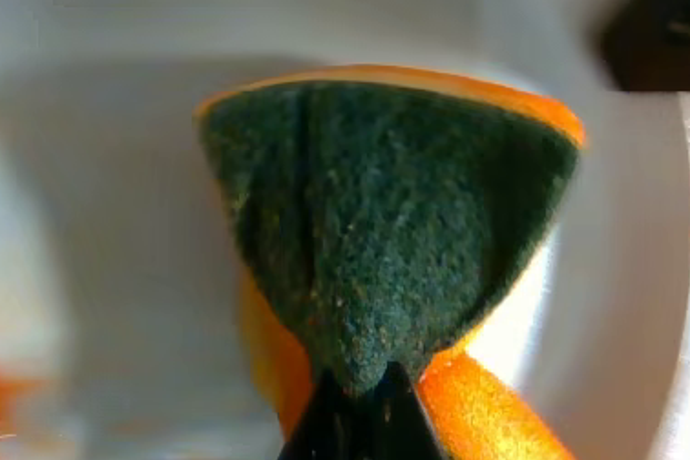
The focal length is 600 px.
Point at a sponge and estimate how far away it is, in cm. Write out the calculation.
Pixel: (393, 168)
Edge pixels: (243, 261), (577, 149)
Size in pixels = √((577 - 243)² + (261 - 149)²) = 352 px
Real size ≈ 5.4 cm
Depth = focal length × real size / size in pixels = 600 × 5.4 / 352 = 9.2 cm
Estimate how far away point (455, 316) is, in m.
0.086
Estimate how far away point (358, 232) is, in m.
0.082
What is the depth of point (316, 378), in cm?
8.9
